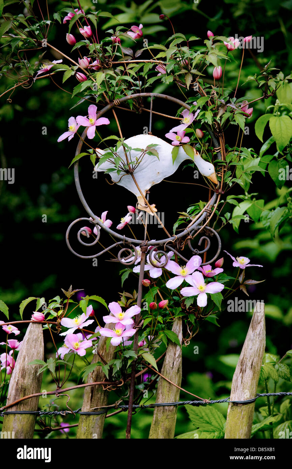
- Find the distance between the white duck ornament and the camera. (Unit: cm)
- 85.8 centimeters
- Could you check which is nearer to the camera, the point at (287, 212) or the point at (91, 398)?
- the point at (91, 398)
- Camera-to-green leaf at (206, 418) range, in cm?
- 93.2 centimeters
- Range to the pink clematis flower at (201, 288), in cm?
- 83.1 centimeters
